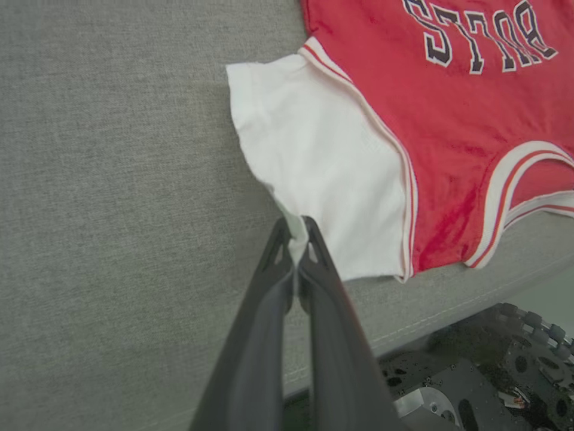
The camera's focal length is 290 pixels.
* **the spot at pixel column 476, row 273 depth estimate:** 21 centimeters
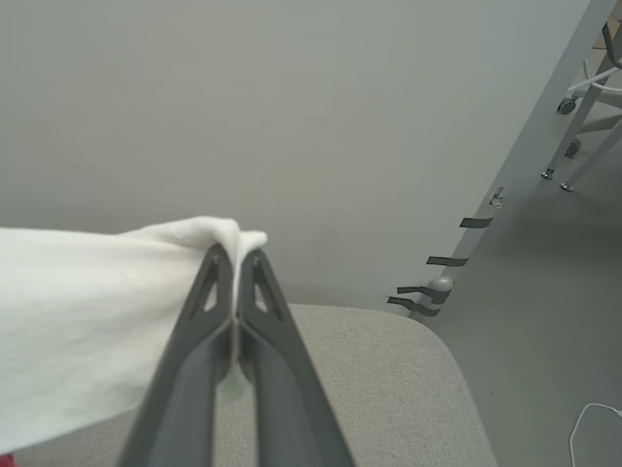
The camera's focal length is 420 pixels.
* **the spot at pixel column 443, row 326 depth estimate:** 112 centimeters
